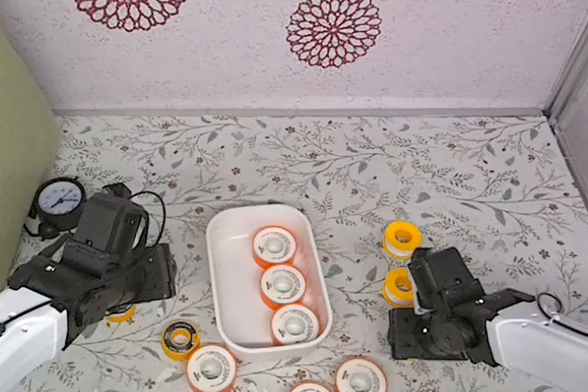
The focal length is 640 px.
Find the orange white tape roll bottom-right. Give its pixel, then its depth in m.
(361, 382), 0.903 m
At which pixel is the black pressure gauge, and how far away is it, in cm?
(60, 203), 107.4 cm
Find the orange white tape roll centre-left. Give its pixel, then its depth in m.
(212, 370), 0.910 m
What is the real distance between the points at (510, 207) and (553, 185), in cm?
9.9
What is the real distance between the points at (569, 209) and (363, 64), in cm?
43.9
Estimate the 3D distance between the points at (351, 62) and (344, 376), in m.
0.593
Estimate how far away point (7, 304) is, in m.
0.565
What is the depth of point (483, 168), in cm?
116.4
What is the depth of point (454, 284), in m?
0.741
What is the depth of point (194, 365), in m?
0.901
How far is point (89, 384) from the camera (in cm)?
90.3
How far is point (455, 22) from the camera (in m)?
1.145
